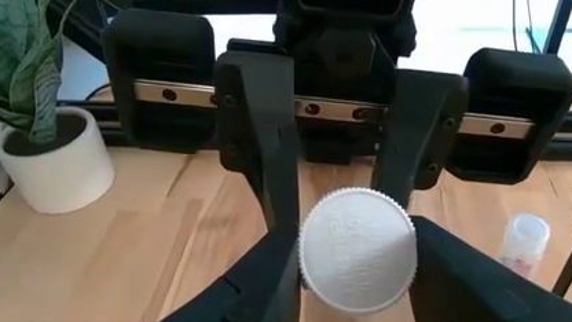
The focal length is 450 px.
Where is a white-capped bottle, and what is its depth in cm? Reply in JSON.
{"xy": [527, 234], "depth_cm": 35.0}
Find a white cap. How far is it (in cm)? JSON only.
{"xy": [358, 255], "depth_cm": 9.4}
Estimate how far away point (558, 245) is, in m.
0.408
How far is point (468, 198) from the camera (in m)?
0.459
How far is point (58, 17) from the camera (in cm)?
43.2
